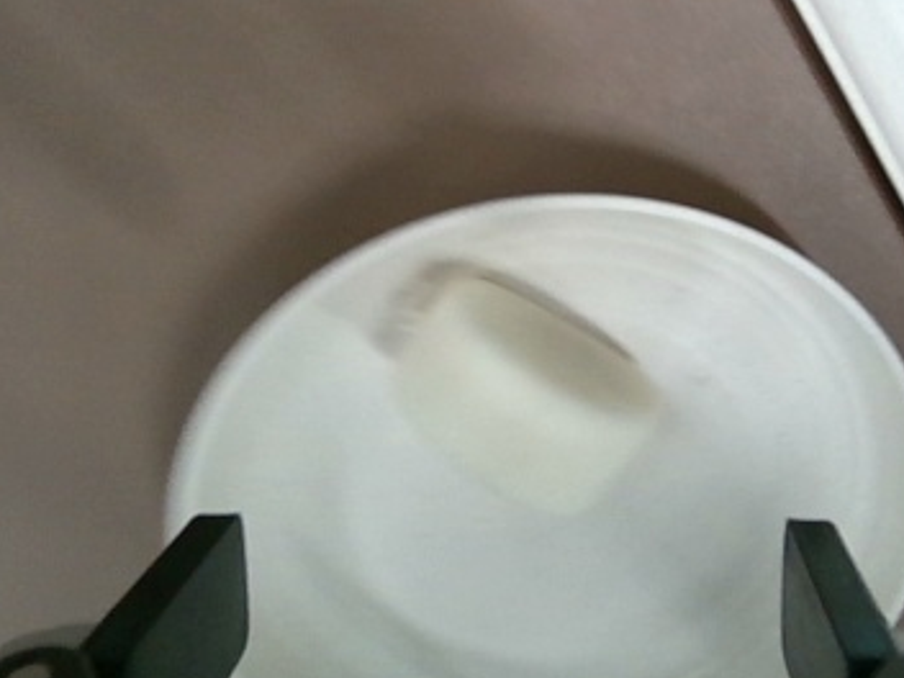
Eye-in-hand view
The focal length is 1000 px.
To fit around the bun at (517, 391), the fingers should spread 7 cm.
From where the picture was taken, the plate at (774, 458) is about 28 cm away.
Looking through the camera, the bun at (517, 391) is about 26 cm away.
